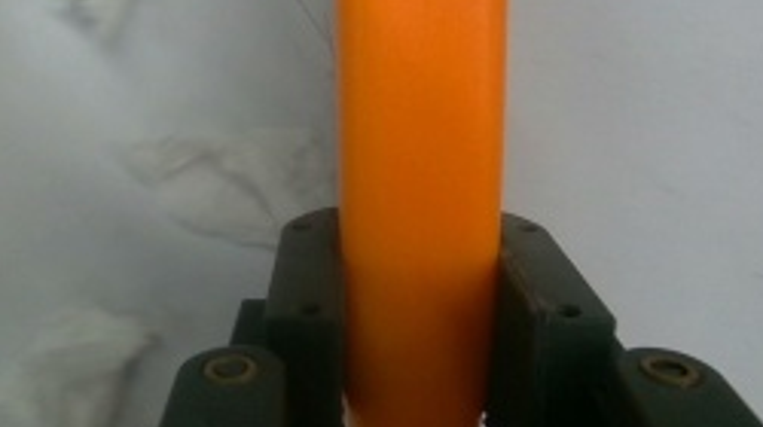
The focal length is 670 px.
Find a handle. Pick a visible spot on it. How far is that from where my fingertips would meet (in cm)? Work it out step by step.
Where the fingertips would meet: pixel (402, 266), depth ≈ 11.2 cm
Handle: pixel (422, 93), depth ≈ 8.4 cm
Ahead = object depth − fingertip depth = 8.4 − 11.2 = -2.8 cm
Right of the fingertips ≈ 0.0 cm
Down from the fingertips ≈ -2.4 cm
Straight-line distance = √(ahead² + right² + down²) = √((-2.8)² + 0.0² + (-2.4)²) = 3.7 cm
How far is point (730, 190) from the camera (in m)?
0.167
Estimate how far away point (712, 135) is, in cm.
16.7
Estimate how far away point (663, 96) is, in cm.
16.6
